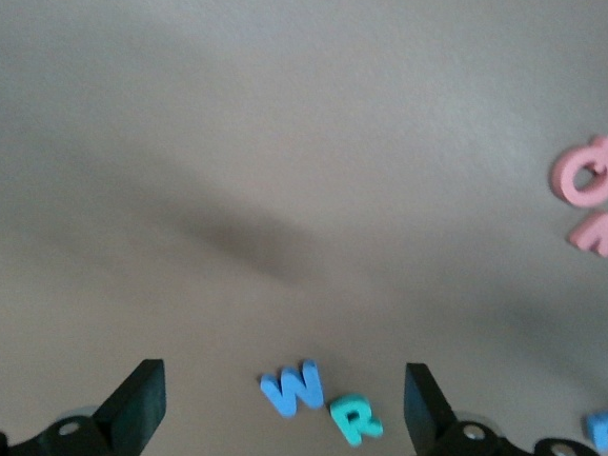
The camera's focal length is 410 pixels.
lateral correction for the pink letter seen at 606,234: Right: 178 millimeters
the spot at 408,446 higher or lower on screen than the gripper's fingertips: Lower
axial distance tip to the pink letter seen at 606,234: 71 millimeters
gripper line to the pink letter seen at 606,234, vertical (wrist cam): Up: 53 millimeters
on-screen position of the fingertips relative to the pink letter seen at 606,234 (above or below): Below
